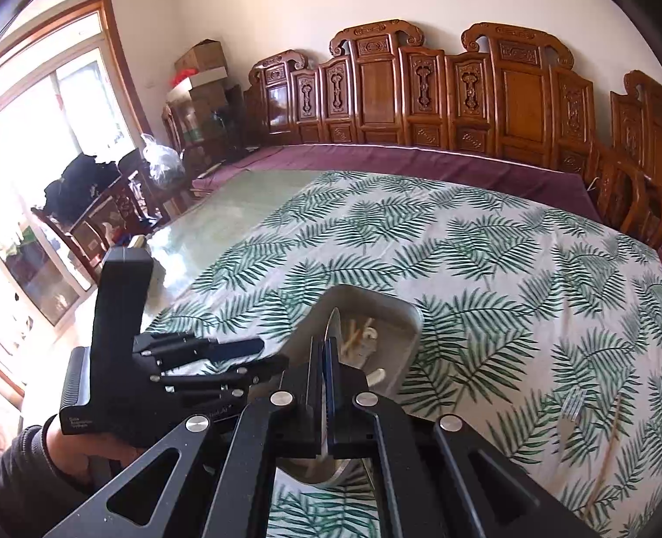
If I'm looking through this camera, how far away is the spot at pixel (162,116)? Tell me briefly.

About 153.5 cm from the camera.

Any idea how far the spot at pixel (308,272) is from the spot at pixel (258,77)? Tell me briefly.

About 173.9 cm apart.

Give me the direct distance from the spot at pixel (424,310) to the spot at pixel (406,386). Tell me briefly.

It comes to 10.7 cm.

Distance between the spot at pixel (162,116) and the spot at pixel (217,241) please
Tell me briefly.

Close to 181.0 cm.

